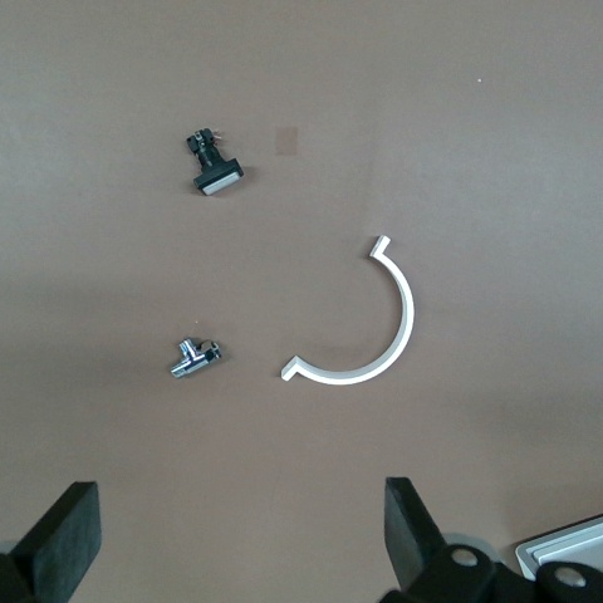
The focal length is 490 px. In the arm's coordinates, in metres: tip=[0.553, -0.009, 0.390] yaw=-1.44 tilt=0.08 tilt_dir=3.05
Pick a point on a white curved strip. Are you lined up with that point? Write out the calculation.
White curved strip: at (334, 377)
Spot straight below the gripper: (272, 302)
Error right in the image: about 0.069 m
Error up in the image: about -0.087 m
Image right, in the arm's axes = (cos(yaw), sin(yaw)) = (cos(-1.44), sin(-1.44)) = (0.130, -0.991)
Image up, in the arm's axes = (-sin(yaw), cos(yaw)) = (0.991, 0.130)
Move = error right * image right + error up * image up = 0.069 * (0.130, -0.991) + (-0.087) * (0.991, 0.130) = (-0.077, -0.080) m
Goal = tip + move = (0.553, -0.009) + (-0.077, -0.080) = (0.476, -0.089) m
Length of the move = sqrt((-0.077)^2 + (-0.080)^2) = 0.111 m
Lined up (within 0.02 m)? 0.111 >= 0.02, so no
